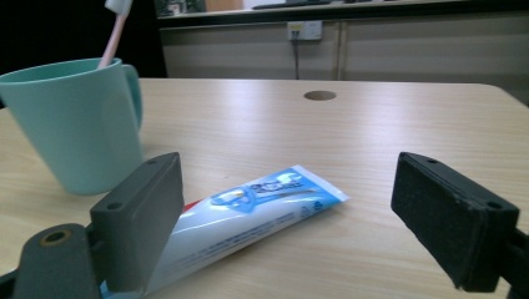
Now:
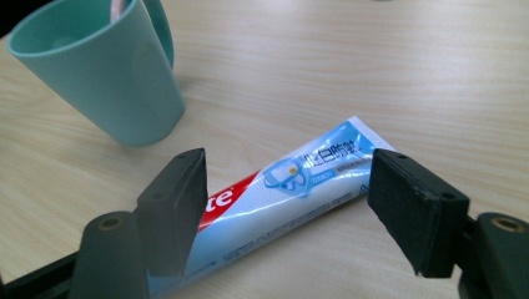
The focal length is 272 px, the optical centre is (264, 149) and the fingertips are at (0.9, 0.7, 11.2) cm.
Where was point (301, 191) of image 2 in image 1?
[246, 207]
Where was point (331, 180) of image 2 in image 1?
[274, 201]
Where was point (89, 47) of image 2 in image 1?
[67, 84]
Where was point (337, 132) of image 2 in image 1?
[282, 174]
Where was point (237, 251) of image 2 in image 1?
[176, 263]
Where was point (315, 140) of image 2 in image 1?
[261, 177]
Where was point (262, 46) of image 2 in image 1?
[221, 125]
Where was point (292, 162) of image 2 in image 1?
[239, 189]
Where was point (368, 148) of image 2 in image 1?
[308, 185]
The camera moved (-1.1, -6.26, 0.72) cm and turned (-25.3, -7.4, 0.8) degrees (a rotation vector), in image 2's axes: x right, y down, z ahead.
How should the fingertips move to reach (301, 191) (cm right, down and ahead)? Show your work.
In image 1: (246, 207)
Lens distortion: small
With the camera's turn undone = (246, 207) rotated by (25.3, 7.4, -0.8) degrees = (282, 85)
Shift in y = 85 - 191 = -106 px
Pixels from centre = 85 - 149 = -64 px
Depth = (focal length * move down - pixels from centre * move ahead) / shift = (272 * (-6.26) - (-64) * 0.72) / (-106) = (-1702.72 - (-46.08)) / (-106) = -1656.64 / (-106) = 15.6 cm
Right of the camera = (x - centre x) * depth / focal length = (301 - 264) * 15.6 / 272 = 2.1 cm
Down from the camera = (y - centre y) * depth / focal length = (191 - 149) * 15.6 / 272 = 2.4 cm
Offset = (right, down, depth) - fingertips = (2.1, 2.4, 15.6) - (0.9, 0.7, 11.2) = (1.2, 1.7, 4.4) cm
Between the fingers? no
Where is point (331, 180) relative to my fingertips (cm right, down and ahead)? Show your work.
In image 1: (274, 201)
Lens distortion: small
With the camera's turn undone = (274, 201) rotated by (25.3, 7.4, -0.8) degrees = (310, 78)
Shift in y = 78 - 180 = -102 px
Pixels from centre = 78 - 149 = -71 px
Depth = (focal length * move down - pixels from centre * move ahead) / shift = (272 * (-6.26) - (-71) * 0.72) / (-102) = (-1702.72 - (-51.12)) / (-102) = -1651.6 / (-102) = 16.2 cm
Right of the camera = (x - centre x) * depth / focal length = (331 - 264) * 16.2 / 272 = 4.0 cm
Down from the camera = (y - centre y) * depth / focal length = (180 - 149) * 16.2 / 272 = 1.8 cm
Offset = (right, down, depth) - fingertips = (4.0, 1.8, 16.2) - (0.9, 0.7, 11.2) = (3.1, 1.1, 5.0) cm
Between the fingers? no
